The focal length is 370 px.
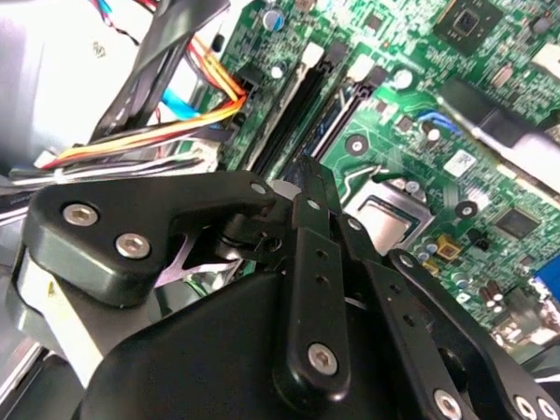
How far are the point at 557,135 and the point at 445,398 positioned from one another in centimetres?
16.3

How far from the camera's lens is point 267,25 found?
160 mm

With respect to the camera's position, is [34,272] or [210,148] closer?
[34,272]

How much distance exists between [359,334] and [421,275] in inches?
1.65

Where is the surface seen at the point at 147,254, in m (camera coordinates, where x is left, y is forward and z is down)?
(0.027, 0.075, 0.009)

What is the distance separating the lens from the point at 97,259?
0.07 m

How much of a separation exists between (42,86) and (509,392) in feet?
0.82

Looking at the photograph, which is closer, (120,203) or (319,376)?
(319,376)

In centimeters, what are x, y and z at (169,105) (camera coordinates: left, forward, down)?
(4.4, 14.9, -4.2)

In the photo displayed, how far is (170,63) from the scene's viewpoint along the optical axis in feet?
0.42

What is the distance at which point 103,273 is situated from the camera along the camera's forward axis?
0.226 feet

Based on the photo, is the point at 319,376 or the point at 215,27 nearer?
the point at 319,376

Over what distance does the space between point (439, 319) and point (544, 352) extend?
13.3 cm

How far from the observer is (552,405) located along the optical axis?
87mm

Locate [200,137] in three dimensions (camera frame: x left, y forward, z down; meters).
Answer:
(0.033, 0.154, -0.030)

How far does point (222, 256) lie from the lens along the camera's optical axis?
114mm

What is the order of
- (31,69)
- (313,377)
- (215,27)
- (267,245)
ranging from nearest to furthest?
(313,377) < (267,245) < (215,27) < (31,69)

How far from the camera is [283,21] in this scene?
0.16 m

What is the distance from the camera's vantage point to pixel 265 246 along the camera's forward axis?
116 millimetres

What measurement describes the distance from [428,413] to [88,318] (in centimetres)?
6.3

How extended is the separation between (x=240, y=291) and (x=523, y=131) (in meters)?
0.10

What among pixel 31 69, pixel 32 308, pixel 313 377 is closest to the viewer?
pixel 313 377

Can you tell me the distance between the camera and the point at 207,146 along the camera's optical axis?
0.17 m
